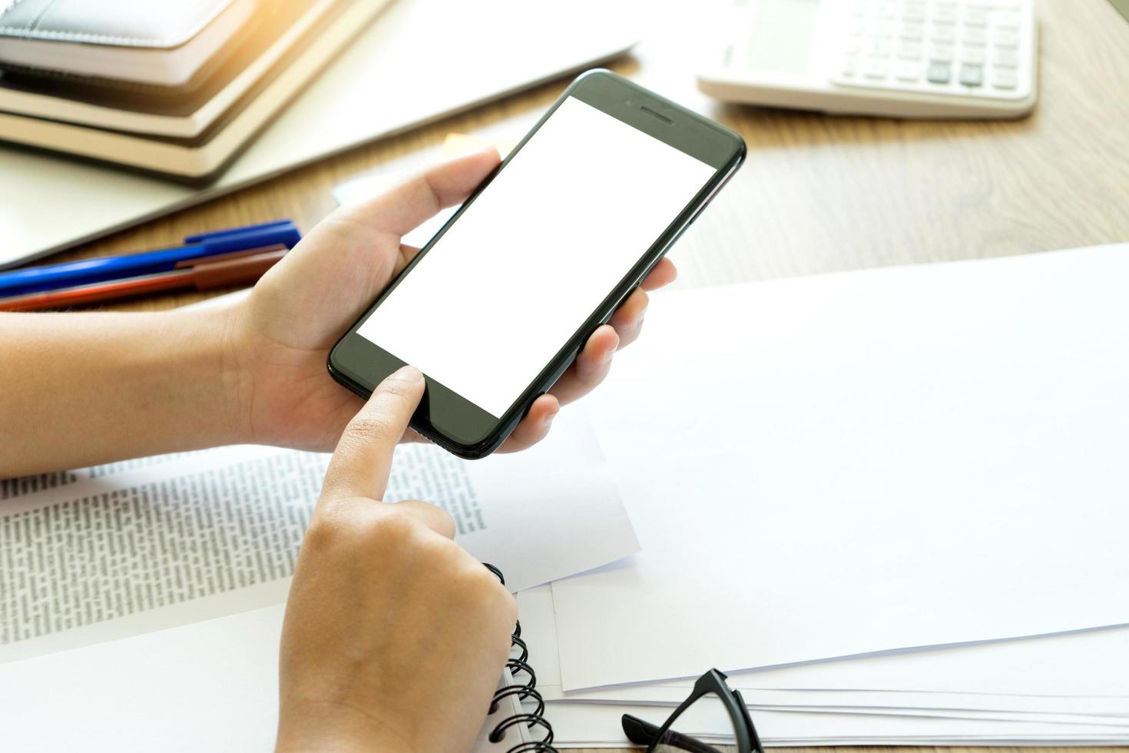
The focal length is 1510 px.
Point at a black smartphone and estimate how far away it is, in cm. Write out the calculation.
Position in the image: (538, 260)
Endpoints: (366, 395), (684, 111)
Span in pixels = √((684 − 366)² + (395 − 111)²) = 426 px
Actual span ≈ 14.0 cm
Distance = focal length × actual span / span in pixels = 1510 × 14.0 / 426 = 49.6 cm
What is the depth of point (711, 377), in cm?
51.8
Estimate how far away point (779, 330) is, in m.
0.529
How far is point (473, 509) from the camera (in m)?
0.490
